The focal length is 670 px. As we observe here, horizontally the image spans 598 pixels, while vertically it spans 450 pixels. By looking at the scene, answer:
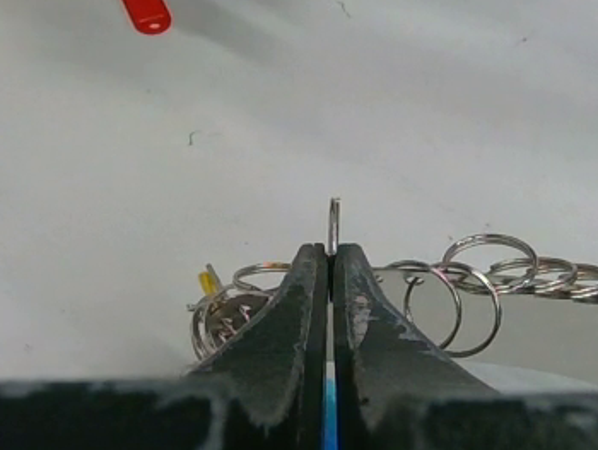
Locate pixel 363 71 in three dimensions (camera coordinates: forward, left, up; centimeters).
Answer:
(36.8, -3.6, 8.6)

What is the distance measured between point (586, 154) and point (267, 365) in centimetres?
30.3

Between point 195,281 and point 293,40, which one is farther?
point 293,40

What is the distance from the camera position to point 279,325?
0.099 m

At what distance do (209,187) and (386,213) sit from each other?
8.5 cm

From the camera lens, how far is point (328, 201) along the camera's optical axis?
31.7 centimetres

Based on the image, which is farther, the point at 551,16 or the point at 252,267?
the point at 551,16

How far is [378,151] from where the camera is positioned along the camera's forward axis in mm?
335

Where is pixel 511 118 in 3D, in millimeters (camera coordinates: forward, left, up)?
(352, -115, 57)

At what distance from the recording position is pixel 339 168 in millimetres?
328

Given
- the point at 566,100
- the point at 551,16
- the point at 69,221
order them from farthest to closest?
the point at 551,16
the point at 566,100
the point at 69,221

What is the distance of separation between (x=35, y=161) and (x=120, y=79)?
6.5 centimetres

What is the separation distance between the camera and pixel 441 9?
1.321 feet

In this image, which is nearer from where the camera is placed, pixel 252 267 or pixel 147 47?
pixel 252 267

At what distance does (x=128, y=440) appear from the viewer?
0.034 metres

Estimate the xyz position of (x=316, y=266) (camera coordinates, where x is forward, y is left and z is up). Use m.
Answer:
(0.130, -0.004, -0.008)

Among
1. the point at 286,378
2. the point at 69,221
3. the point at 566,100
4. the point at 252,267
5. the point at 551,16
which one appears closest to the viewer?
the point at 286,378

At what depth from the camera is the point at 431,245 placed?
30.5 centimetres

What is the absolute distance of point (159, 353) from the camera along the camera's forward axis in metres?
0.272

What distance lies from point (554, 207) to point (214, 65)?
0.638ft

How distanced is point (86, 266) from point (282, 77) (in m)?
0.145

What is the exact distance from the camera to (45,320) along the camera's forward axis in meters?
0.279

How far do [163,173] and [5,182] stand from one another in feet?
0.234
